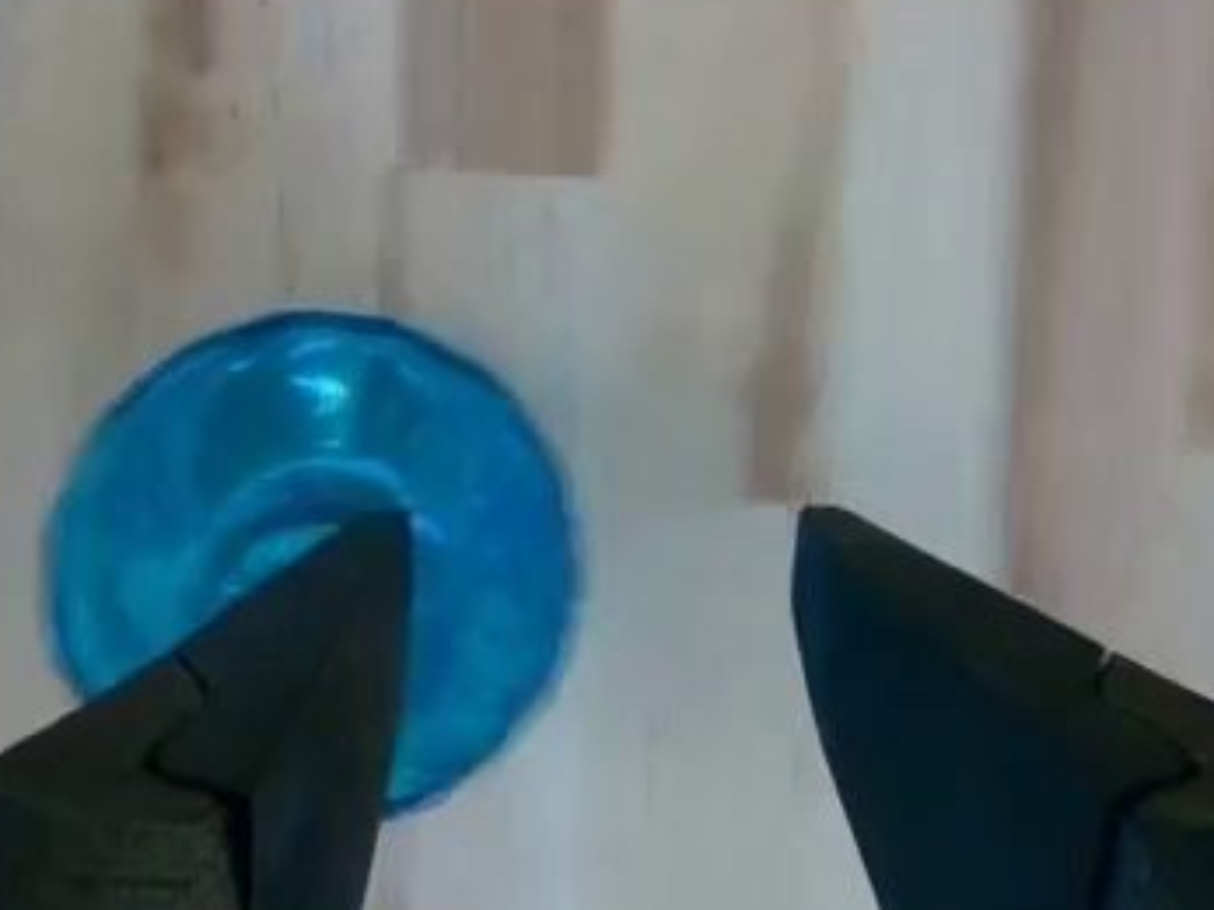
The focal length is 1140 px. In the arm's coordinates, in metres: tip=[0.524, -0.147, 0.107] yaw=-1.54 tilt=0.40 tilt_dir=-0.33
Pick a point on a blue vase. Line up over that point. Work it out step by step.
Blue vase: pixel (309, 390)
Going straight down, the gripper lands at: (487, 481)
Offset right in the image ≈ -0.033 m
Offset up in the image ≈ 0.018 m
Image right, in the arm's axes = (cos(yaw), sin(yaw)) = (cos(-1.54), sin(-1.54)) = (0.031, -1.000)
Image up, in the arm's axes = (-sin(yaw), cos(yaw)) = (1.000, 0.031)
Move = offset right × image right + offset up × image up = -0.033 × (0.031, -1.000) + 0.018 × (1.000, 0.031) = (0.017, 0.034) m
Goal = tip + move = (0.524, -0.147) + (0.017, 0.034) = (0.541, -0.113) m
Length of the move = √(0.017² + 0.034²) = 0.038 m
Lined up before moving (within 0.02 m)? 0.038 ≥ 0.02, so no
